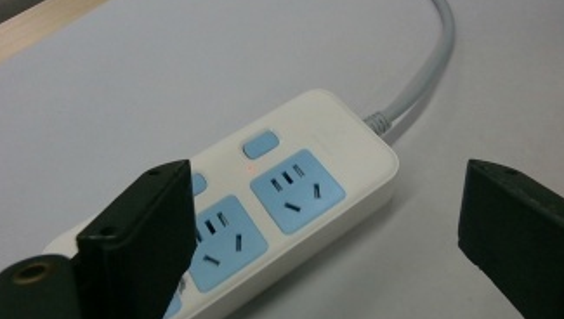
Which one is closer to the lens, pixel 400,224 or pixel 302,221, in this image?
It's pixel 302,221.

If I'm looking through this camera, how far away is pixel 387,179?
Around 17.5 centimeters.

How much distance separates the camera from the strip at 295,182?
Estimated at 17.9 centimeters.

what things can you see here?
there's a power strip with a cord on a pale surface, plus two dark gripper fingers at the edges.

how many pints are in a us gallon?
8 pints

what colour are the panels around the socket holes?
they're light blue.

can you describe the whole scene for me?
a white power strip with light blue sockets and switches lies diagonally on a plain, pale surface. its grey cord runs off toward the top right, and a bit of wood-toned surface shows in the top left corner. two dark gripper fingers come in from the left and right, with nothing plugged into the sockets that are visible.

